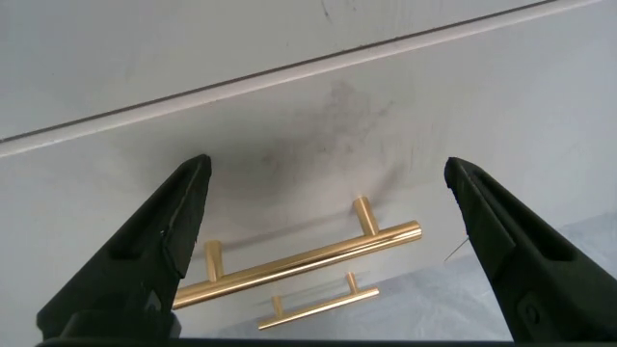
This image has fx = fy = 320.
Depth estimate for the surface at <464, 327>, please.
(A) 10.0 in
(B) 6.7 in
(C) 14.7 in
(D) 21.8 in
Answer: D
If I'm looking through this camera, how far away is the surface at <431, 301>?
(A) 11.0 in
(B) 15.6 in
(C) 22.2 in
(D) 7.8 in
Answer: C
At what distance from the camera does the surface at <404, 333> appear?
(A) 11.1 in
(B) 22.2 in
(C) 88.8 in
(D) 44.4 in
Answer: B
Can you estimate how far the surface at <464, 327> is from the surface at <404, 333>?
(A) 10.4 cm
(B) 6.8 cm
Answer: A
